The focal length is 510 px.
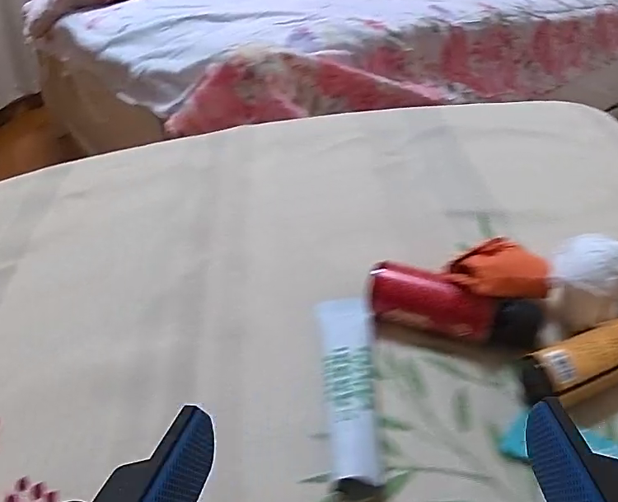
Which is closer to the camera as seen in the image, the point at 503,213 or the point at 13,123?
the point at 503,213

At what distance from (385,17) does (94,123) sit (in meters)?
1.050

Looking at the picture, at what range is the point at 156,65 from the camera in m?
0.665

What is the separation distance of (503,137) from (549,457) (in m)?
0.279

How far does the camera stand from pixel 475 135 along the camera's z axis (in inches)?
13.11

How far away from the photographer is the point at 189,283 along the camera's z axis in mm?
244

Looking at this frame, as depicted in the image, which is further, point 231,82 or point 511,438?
point 231,82

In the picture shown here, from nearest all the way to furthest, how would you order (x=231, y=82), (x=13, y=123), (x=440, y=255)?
(x=440, y=255) → (x=231, y=82) → (x=13, y=123)

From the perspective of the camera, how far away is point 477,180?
0.946 feet

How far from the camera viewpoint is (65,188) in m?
0.337

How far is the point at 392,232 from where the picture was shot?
25.8cm

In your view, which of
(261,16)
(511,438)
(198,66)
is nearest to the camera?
(511,438)

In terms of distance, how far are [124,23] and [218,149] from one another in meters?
0.713

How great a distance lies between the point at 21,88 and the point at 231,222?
2.736 m

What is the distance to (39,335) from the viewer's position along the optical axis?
225 millimetres

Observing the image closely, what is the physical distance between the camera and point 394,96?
614 mm

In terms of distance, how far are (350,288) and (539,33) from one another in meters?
0.858

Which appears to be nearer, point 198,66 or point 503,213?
point 503,213

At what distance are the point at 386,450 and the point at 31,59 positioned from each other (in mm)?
2860

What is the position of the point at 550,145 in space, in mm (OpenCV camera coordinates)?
(165, -75, 316)

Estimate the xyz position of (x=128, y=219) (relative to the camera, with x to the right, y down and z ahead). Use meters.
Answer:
(-0.110, -0.020, 0.294)

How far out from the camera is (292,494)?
0.508 ft

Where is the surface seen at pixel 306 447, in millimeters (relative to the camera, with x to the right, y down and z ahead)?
(-2, 69, 169)
